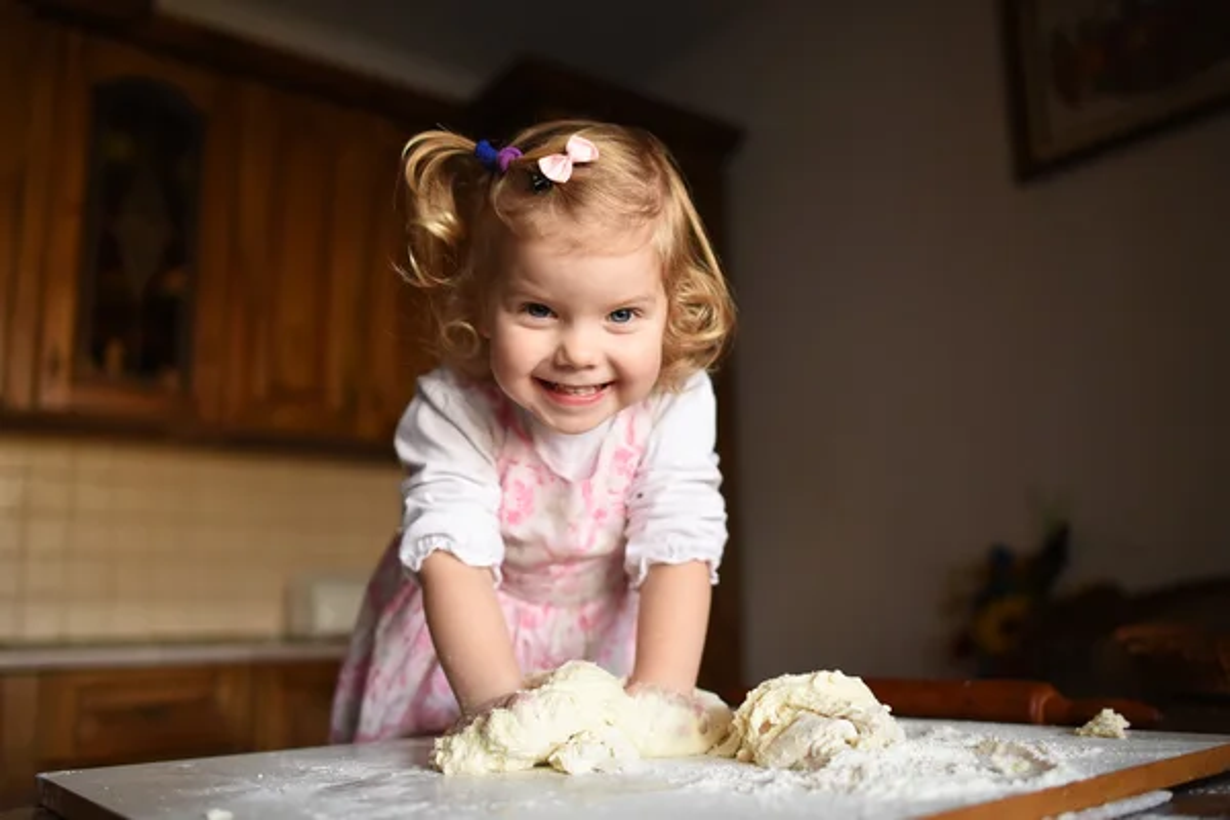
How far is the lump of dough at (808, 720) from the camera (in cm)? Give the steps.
Opposite edges: (714, 751), (899, 728)
Real size ≈ 11.6 cm
Size in pixels = √((899 - 714)² + (751 - 728)²) = 186 px
Focal length ≈ 1060 px
Distance from the camera = focal length · real size / size in pixels = 1060 · 11.6 / 186 = 66.1 cm
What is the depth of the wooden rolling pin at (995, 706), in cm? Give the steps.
Opposite edges: (873, 693), (1156, 709)
Real size ≈ 22.1 cm
Size in pixels = √((1156 - 873)² + (709 - 693)²) = 283 px
Distance from the camera = focal length · real size / size in pixels = 1060 · 22.1 / 283 = 82.8 cm
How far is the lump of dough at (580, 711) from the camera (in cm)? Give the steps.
Opposite edges: (433, 741), (727, 735)
Real size ≈ 18.4 cm
Size in pixels = √((727 - 433)² + (741 - 735)²) = 294 px
Distance from the camera = focal length · real size / size in pixels = 1060 · 18.4 / 294 = 66.3 cm
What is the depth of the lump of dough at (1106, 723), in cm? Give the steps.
Opposite edges: (1077, 728), (1126, 733)
Real size ≈ 3.3 cm
Size in pixels = √((1126 - 1077)² + (733 - 728)²) = 49 px
Distance from the camera = focal length · real size / size in pixels = 1060 · 3.3 / 49 = 71.4 cm
